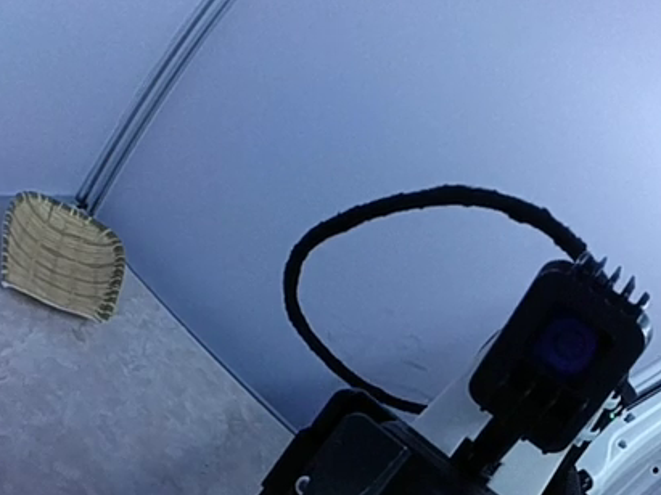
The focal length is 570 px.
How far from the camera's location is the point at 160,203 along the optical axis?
84.9 centimetres

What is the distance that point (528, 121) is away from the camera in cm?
66.0

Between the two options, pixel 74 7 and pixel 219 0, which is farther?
pixel 219 0

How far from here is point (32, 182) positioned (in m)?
0.756

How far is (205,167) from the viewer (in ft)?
2.685

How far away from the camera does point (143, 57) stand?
775 millimetres

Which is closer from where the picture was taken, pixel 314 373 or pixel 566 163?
pixel 566 163

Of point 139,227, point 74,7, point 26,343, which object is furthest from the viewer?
point 139,227

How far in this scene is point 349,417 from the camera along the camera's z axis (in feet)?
0.519

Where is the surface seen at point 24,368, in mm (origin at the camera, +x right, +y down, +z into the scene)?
(-295, 110, 483)

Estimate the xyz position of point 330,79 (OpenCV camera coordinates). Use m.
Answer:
(-0.003, -0.226, 0.746)

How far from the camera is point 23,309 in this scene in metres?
0.548

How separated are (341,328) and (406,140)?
0.261 m

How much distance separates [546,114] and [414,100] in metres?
0.168

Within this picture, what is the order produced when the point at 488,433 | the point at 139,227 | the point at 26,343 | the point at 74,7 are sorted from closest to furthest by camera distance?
1. the point at 488,433
2. the point at 26,343
3. the point at 74,7
4. the point at 139,227

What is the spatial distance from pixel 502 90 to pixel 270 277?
39.6 cm

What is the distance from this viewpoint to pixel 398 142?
718mm

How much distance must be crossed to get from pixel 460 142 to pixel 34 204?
1.811 feet

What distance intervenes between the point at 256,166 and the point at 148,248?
22.4 cm

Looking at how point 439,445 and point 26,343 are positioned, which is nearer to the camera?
point 439,445

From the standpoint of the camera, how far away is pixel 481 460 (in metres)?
0.164

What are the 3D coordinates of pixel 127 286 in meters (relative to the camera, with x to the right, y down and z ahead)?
(-0.272, 0.050, 0.729)

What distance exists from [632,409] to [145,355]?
0.517m
